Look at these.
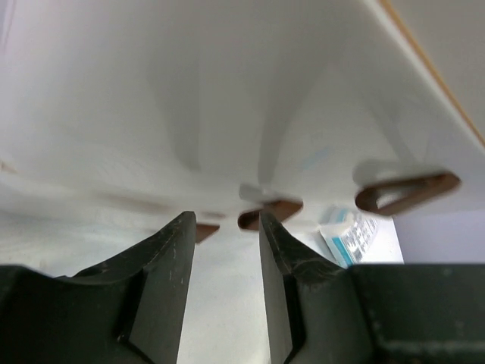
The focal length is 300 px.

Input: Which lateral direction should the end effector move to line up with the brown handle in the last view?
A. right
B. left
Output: A
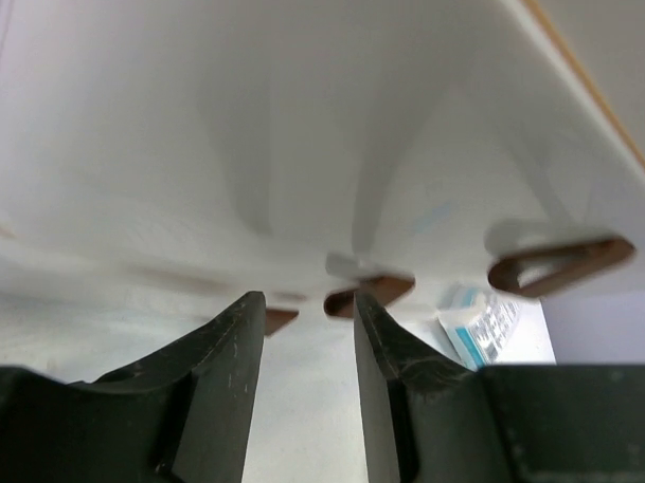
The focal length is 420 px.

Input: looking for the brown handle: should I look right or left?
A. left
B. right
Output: B
